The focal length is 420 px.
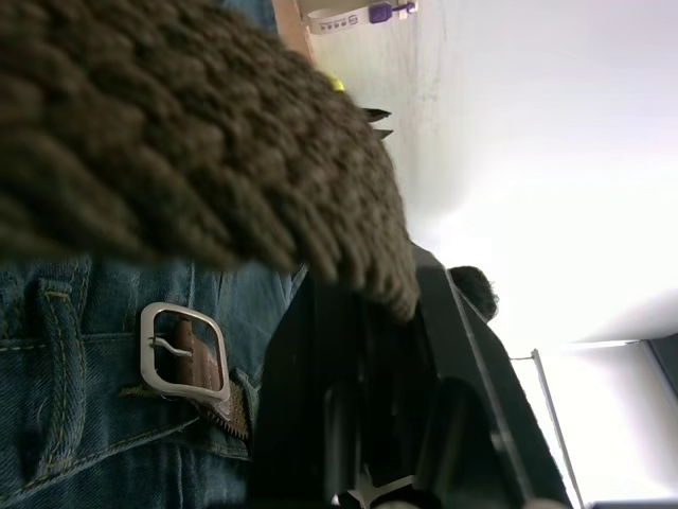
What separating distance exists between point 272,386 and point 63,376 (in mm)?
107

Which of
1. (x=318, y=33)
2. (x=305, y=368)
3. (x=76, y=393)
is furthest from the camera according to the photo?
(x=318, y=33)

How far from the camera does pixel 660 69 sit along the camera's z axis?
793 mm

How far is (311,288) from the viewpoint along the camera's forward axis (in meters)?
0.07

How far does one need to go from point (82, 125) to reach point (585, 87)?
983 mm

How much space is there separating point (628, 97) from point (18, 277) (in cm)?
104.1

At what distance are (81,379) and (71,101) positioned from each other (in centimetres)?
12.8

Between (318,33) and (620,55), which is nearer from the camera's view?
(318,33)

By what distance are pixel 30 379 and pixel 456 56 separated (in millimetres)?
798

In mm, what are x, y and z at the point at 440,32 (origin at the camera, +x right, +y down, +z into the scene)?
(175, -374, 701)

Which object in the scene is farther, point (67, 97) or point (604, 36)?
point (604, 36)

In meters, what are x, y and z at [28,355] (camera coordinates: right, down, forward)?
(-0.094, 0.031, 0.124)

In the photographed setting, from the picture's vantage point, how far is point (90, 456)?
0.448 feet

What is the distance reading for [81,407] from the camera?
0.14 metres

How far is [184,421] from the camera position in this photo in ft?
0.57

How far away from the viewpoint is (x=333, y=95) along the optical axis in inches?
2.50

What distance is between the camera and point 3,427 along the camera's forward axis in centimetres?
11.5

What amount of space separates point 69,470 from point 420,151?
2.906 feet

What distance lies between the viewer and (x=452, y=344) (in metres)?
0.06

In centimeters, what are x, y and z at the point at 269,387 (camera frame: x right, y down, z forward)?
(-1.0, 2.0, 6.2)

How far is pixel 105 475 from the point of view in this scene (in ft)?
0.47

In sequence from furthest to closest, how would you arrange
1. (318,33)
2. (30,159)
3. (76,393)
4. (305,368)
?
1. (318,33)
2. (76,393)
3. (305,368)
4. (30,159)

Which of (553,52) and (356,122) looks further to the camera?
(553,52)
